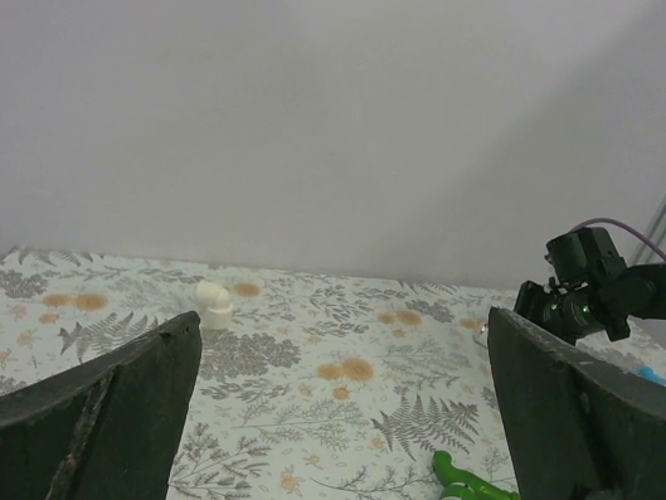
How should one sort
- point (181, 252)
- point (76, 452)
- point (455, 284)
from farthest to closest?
point (455, 284) → point (181, 252) → point (76, 452)

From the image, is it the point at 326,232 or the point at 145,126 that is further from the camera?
the point at 326,232

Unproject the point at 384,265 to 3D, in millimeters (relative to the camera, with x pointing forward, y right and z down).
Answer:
(879, 92, 27)

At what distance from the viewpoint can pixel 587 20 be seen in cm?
73.3

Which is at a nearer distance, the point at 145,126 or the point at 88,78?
the point at 88,78

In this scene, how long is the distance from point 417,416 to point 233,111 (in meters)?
0.476

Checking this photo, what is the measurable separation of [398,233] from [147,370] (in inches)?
29.83

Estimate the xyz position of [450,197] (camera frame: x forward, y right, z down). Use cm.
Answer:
(83.8, 20.0, -9.0)

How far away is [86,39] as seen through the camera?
0.619 meters

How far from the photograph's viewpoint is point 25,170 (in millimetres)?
680

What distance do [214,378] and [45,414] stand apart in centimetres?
53.1

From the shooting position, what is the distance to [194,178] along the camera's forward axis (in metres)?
0.733

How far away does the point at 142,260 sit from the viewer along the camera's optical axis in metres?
0.770

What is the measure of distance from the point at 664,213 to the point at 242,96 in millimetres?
834

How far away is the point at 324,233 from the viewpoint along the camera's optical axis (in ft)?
2.698

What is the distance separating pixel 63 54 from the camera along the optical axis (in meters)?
0.622

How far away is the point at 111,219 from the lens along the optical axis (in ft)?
2.423

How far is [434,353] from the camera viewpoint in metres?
0.720

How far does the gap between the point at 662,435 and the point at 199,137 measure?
706 millimetres

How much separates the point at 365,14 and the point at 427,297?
46.2 centimetres

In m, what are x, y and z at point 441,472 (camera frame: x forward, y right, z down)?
(0.512, 0.115, 0.236)

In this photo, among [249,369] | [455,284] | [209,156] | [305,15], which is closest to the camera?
[249,369]

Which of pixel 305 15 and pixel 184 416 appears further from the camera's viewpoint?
pixel 305 15
